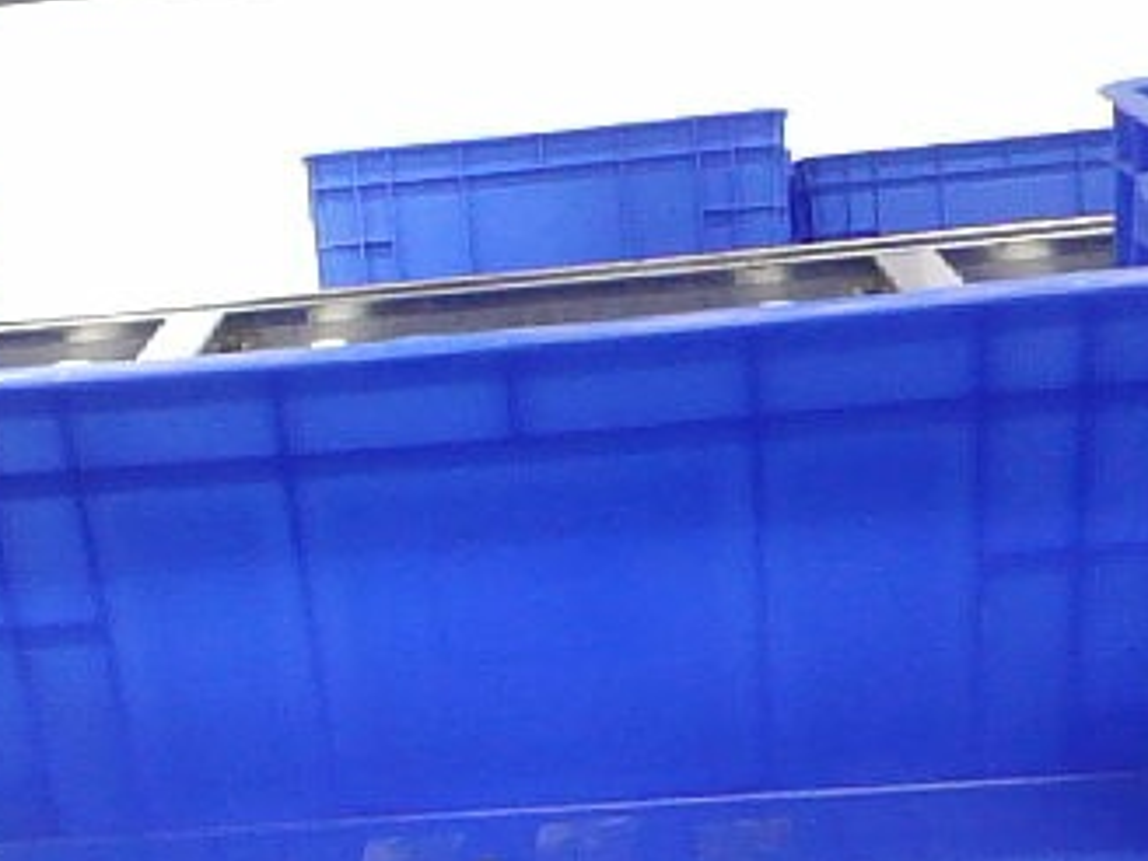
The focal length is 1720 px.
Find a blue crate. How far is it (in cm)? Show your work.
Location: (698, 183)
Edge pixels: (317, 222), (787, 176)
Span in the image = √((787 − 317)² + (222 − 176)²) = 472 px
Physical span ≈ 42.0 cm
Depth = focal length × physical span / span in the image = 1720 × 42.0 / 472 = 153.1 cm
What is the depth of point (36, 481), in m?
0.52
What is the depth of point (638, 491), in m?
0.51
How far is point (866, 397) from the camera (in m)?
0.50
